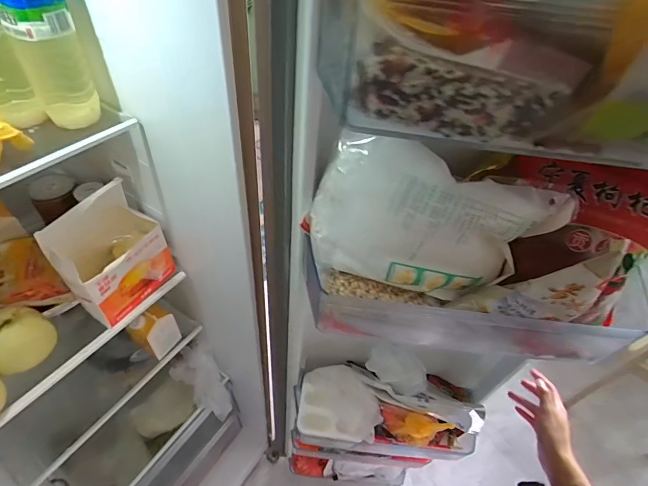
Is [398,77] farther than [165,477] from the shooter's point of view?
No

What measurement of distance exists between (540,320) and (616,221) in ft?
0.371

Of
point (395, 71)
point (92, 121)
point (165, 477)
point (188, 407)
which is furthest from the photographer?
point (188, 407)

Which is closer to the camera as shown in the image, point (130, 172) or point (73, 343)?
point (130, 172)

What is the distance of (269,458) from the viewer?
4.277ft

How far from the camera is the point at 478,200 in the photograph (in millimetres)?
302

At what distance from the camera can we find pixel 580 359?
413 mm

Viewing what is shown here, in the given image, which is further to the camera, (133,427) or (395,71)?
(133,427)

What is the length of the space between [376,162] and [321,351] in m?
0.571

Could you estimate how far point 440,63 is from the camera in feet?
0.664

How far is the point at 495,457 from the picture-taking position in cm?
139.2

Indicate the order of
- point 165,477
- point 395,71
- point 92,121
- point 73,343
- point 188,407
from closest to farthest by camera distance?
point 395,71 → point 92,121 → point 73,343 → point 165,477 → point 188,407

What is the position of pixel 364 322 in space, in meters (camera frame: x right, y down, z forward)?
(0.043, 0.084, 0.392)

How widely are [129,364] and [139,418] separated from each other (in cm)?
19.1

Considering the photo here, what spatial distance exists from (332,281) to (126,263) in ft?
1.232

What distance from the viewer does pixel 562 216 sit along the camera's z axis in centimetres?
32.2

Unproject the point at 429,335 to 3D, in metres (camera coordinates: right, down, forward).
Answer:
(0.116, 0.101, 0.403)

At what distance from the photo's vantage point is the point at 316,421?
0.703 metres

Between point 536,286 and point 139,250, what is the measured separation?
571 millimetres

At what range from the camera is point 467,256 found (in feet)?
1.138

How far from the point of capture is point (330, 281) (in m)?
0.408

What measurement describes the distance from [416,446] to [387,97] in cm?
68.4

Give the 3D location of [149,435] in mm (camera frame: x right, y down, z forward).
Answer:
(-490, 542, 1033)
